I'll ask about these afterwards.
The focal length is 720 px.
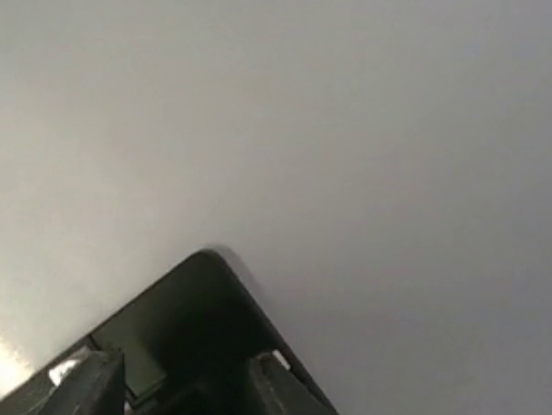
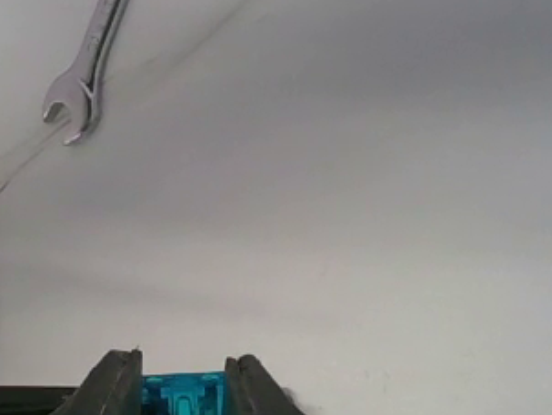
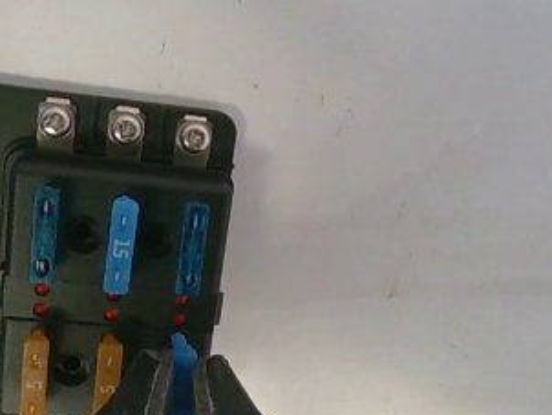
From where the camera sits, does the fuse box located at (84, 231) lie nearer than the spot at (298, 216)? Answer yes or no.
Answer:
yes
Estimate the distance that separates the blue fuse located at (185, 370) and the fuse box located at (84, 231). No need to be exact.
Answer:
Somewhere around 44 mm.
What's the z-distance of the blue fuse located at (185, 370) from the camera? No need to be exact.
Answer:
The depth is 126 mm.
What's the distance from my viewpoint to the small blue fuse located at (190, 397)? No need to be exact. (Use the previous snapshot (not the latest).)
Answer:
Somewhere near 143 mm.
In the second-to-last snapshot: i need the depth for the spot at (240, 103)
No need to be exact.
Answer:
Around 302 mm.
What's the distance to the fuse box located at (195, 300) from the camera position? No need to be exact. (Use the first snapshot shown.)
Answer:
156 mm from the camera.
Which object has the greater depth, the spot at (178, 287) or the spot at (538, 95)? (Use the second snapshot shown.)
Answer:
The more distant is the spot at (178, 287).
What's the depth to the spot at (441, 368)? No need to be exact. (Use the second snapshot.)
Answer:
Approximately 263 mm.
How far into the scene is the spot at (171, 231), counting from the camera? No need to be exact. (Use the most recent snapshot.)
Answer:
Somewhere near 156 mm.
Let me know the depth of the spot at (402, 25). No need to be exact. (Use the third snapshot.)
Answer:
It's about 177 mm away.
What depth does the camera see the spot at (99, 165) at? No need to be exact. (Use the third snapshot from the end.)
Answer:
Roughly 164 mm.
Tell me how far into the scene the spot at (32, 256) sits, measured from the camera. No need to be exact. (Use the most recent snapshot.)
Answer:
That's 149 mm.
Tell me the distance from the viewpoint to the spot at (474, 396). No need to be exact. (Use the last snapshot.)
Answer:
About 202 mm.
